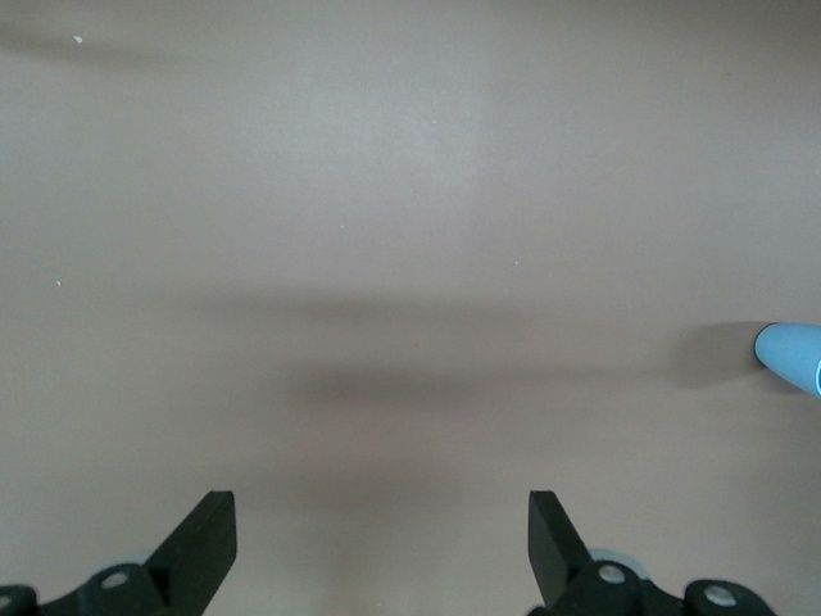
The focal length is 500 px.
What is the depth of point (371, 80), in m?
0.512
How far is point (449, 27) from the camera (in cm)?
50.4
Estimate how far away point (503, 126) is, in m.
0.530
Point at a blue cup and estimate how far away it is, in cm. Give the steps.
Pixel: (788, 347)
Edge pixels: (788, 324), (788, 381)
Apparent size = 381 - 324 = 57 px
True size: about 6.8 cm
Depth = focal length * true size / apparent size = 500 * 6.8 / 57 = 59.6 cm
